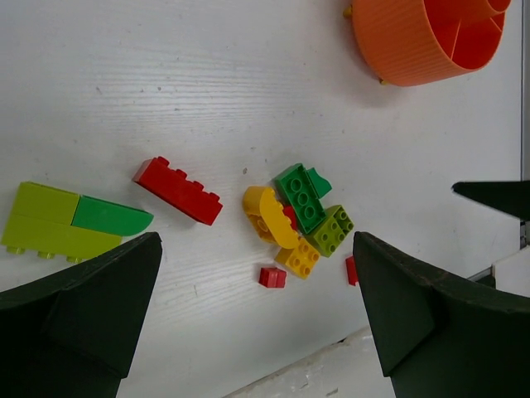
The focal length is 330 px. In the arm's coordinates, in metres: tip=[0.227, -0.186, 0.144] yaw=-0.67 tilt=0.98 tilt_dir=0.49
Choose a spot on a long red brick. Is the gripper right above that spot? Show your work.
Long red brick: pixel (178, 189)
Spot straight below the gripper: (175, 219)
Offset right in the picture ≈ -0.006 m
Offset up in the picture ≈ 0.024 m
Picture right, in the arm's axes = (cos(yaw), sin(yaw)) = (cos(-0.67), sin(-0.67)) = (0.784, -0.621)
Picture up, in the arm's axes = (-sin(yaw), cos(yaw)) = (0.621, 0.784)
Move = offset right × picture right + offset up × picture up = -0.006 × (0.784, -0.621) + 0.024 × (0.621, 0.784) = (0.010, 0.023) m
Goal = tip + move = (0.227, -0.186) + (0.010, 0.023) = (0.237, -0.163) m
Length of the move = √(0.010² + 0.023²) = 0.025 m
Lined up (within 0.02 m)? 0.025 ≥ 0.02, so no
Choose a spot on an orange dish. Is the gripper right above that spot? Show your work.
Orange dish: pixel (397, 46)
Spot straight below the gripper: (175, 219)
Offset right in the picture ≈ 0.191 m
Offset up in the picture ≈ 0.159 m
Picture right, in the arm's axes = (cos(yaw), sin(yaw)) = (cos(-0.67), sin(-0.67)) = (0.784, -0.621)
Picture up, in the arm's axes = (-sin(yaw), cos(yaw)) = (0.621, 0.784)
Move = offset right × picture right + offset up × picture up = 0.191 × (0.784, -0.621) + 0.159 × (0.621, 0.784) = (0.248, 0.006) m
Goal = tip + move = (0.227, -0.186) + (0.248, 0.006) = (0.475, -0.180) m
Length of the move = √(0.248² + 0.006²) = 0.248 m
Lined up (within 0.02 m)? 0.248 ≥ 0.02, so no
